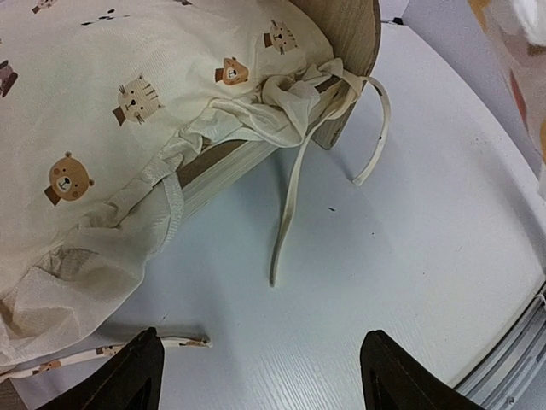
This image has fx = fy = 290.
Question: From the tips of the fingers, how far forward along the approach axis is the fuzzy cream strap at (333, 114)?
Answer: 9.4 inches.

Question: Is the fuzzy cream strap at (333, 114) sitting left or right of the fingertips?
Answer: Right.

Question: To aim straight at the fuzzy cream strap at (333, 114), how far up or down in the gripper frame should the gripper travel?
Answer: Up 1.8 inches.

